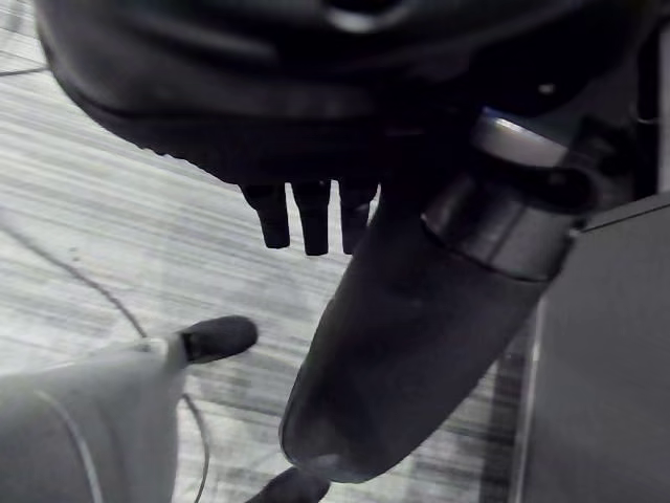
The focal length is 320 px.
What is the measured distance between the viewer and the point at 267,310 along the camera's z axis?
1.796 feet

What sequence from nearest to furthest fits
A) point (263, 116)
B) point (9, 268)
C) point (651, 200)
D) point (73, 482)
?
point (263, 116)
point (73, 482)
point (651, 200)
point (9, 268)

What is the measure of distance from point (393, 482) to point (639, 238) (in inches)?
19.65

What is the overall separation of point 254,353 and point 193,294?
141 millimetres

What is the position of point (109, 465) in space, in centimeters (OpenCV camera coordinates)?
(-12.9, 10.7, 16.8)

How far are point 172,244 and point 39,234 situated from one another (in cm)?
19.6

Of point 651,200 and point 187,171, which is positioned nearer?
point 651,200

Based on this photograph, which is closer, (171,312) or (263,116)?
(263,116)

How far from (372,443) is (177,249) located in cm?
55.0

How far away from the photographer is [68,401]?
0.697 ft

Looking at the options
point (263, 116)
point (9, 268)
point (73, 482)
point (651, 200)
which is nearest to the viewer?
point (263, 116)

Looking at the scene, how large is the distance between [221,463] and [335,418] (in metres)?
0.559

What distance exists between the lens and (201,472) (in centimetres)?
50.1

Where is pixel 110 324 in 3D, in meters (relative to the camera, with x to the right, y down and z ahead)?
(-0.381, 0.094, 0.504)

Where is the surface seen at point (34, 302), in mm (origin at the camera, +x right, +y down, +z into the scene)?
(-490, 58, 487)

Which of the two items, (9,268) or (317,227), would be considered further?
(9,268)

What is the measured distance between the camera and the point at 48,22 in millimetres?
43

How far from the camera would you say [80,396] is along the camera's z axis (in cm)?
21.5

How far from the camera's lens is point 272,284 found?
0.554m

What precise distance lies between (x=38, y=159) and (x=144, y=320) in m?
0.312

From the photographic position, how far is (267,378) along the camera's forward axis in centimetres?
53.7

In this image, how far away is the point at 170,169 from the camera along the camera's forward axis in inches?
21.49

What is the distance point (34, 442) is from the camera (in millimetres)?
131
